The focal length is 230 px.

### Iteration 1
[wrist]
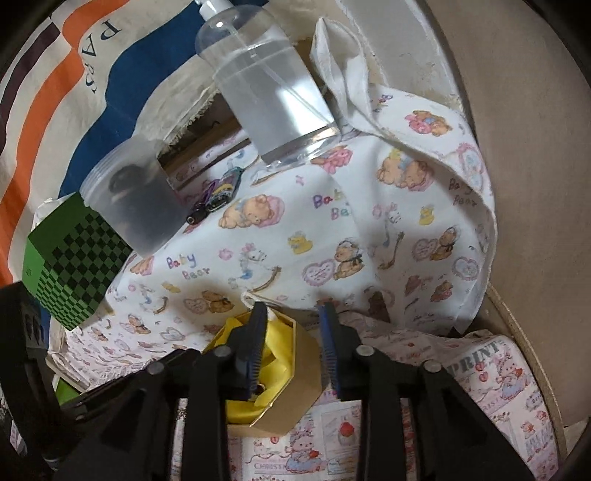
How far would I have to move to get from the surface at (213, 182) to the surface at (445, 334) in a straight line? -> 360 millimetres

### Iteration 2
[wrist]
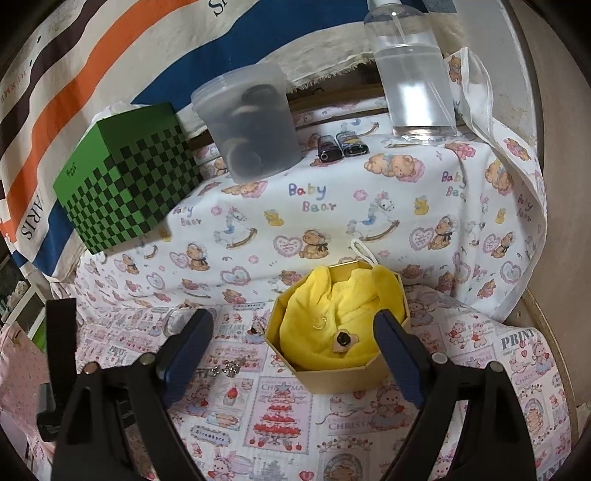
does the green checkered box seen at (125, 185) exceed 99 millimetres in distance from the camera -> yes
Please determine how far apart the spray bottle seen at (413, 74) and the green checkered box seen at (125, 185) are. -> 297 millimetres
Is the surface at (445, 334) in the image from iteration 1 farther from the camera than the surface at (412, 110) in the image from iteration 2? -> yes

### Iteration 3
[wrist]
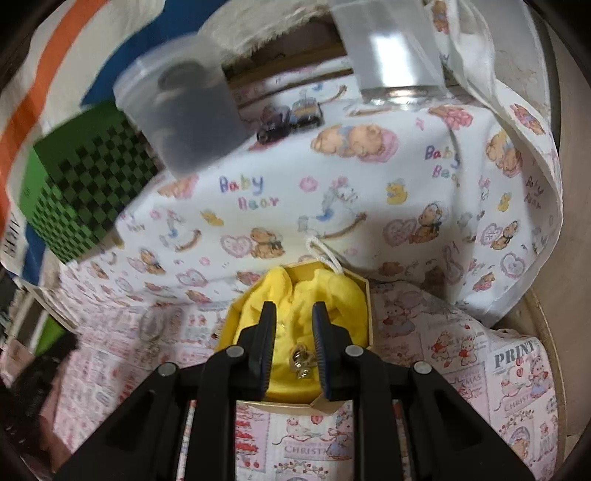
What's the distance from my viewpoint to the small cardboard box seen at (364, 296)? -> 137 millimetres

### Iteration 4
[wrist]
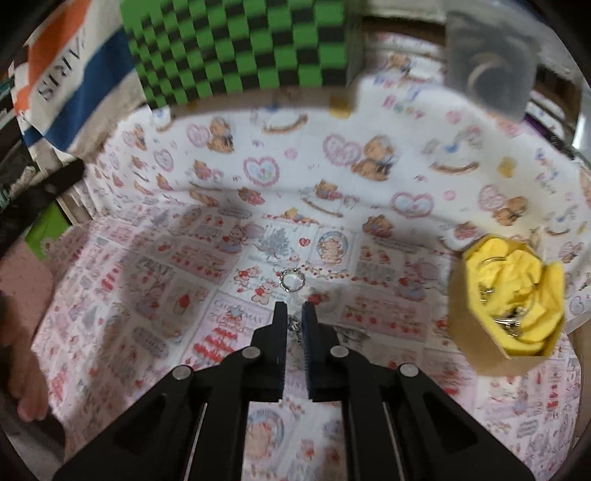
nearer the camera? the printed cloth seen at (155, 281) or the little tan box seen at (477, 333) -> the little tan box
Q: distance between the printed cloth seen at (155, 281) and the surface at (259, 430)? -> 168 millimetres

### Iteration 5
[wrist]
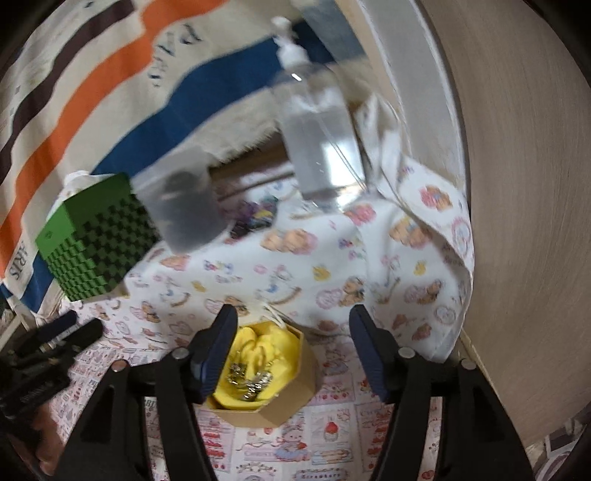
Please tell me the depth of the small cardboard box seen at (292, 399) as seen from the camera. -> 168 millimetres

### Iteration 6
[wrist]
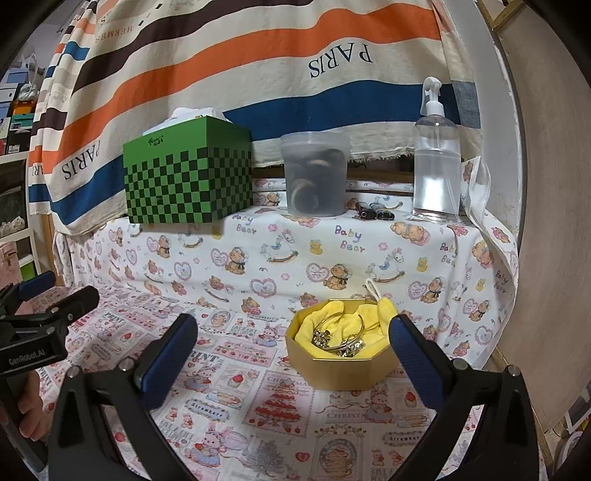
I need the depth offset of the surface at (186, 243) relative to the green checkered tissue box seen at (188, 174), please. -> 59 millimetres
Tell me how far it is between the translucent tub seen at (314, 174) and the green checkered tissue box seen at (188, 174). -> 156 millimetres
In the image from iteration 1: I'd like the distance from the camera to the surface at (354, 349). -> 80 millimetres
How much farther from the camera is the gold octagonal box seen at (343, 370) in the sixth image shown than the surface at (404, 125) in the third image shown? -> 70 millimetres
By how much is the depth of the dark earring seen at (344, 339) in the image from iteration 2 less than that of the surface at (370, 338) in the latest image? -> 43 millimetres
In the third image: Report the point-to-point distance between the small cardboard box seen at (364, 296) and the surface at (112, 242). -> 256 millimetres
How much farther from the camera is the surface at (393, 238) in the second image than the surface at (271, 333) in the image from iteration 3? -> 98 millimetres
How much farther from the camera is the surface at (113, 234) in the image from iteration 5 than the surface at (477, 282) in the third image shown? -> 45 millimetres
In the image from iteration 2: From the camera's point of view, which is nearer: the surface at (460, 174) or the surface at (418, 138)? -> the surface at (460, 174)
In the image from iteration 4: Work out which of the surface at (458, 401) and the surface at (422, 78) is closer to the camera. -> the surface at (458, 401)
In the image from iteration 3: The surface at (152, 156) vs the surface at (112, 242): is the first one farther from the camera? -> yes
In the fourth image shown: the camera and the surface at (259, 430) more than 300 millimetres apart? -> no
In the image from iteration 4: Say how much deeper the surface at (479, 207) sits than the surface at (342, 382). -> 74 millimetres
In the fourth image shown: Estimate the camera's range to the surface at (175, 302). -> 180 millimetres
